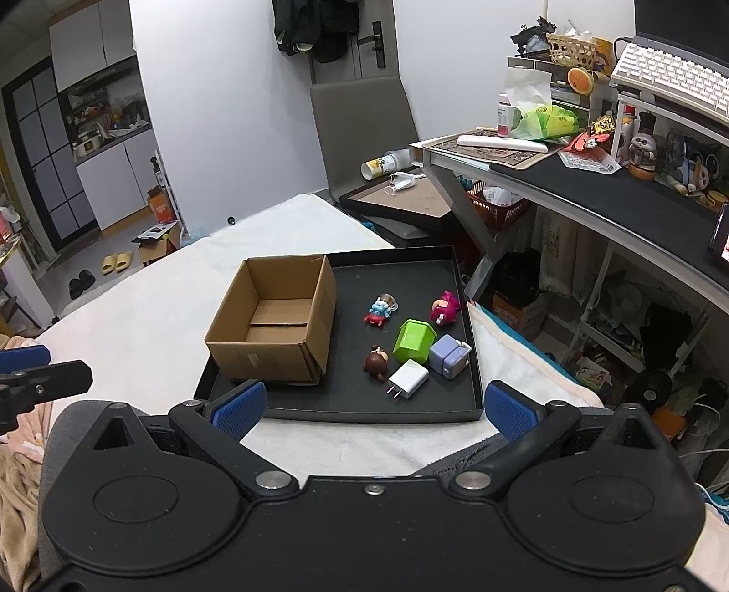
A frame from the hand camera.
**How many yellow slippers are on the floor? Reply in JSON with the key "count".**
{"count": 2}

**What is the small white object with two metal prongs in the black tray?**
It is a white charger plug.

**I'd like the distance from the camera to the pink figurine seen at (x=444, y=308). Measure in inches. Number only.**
19.8

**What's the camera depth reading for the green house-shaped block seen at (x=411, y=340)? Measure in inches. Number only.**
17.9

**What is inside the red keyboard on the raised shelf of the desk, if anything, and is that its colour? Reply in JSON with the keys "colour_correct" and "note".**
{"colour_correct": false, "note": "The keyboard on the raised shelf is white, not red, and nothing can be seen inside it."}

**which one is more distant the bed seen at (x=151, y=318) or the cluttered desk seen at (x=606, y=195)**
bed

